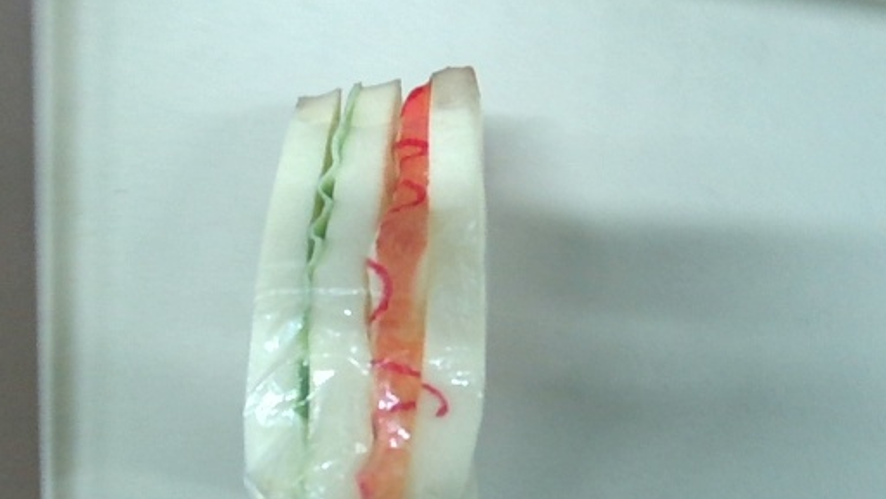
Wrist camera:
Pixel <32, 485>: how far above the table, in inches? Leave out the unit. 0.0
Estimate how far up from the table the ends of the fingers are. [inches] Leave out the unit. 3.4
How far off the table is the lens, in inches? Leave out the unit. 9.1
